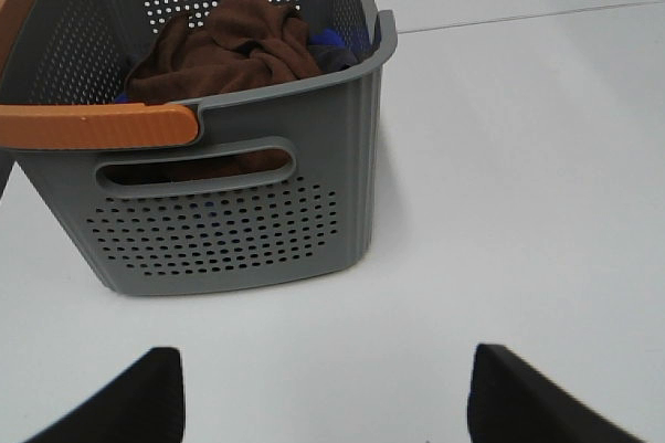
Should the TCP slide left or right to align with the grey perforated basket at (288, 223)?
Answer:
Left
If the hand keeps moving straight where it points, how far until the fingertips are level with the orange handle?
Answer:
204 mm
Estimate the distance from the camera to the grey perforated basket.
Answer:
390 mm
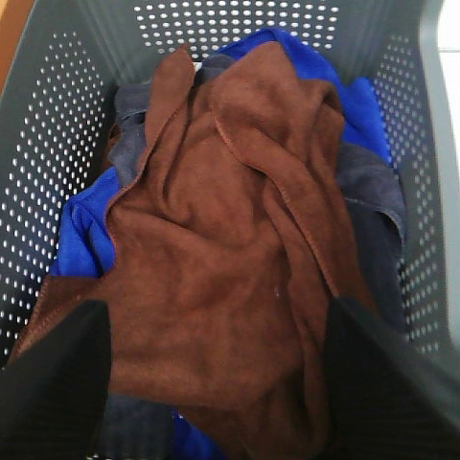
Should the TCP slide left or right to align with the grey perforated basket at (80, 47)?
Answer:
Left
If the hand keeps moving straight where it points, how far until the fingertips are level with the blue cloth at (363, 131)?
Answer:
256 mm
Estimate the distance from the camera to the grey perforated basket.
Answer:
377 mm
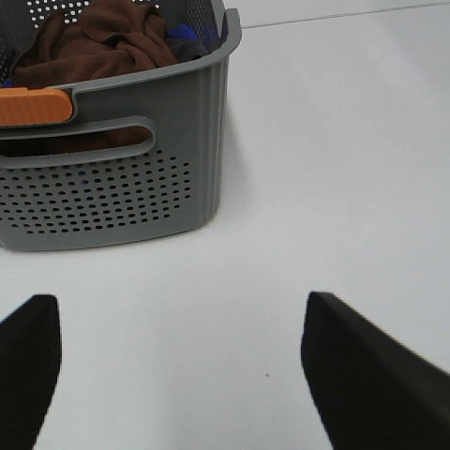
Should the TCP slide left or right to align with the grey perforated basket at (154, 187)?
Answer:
Left
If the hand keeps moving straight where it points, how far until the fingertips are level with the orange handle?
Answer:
205 mm
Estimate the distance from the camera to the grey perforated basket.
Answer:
390 mm
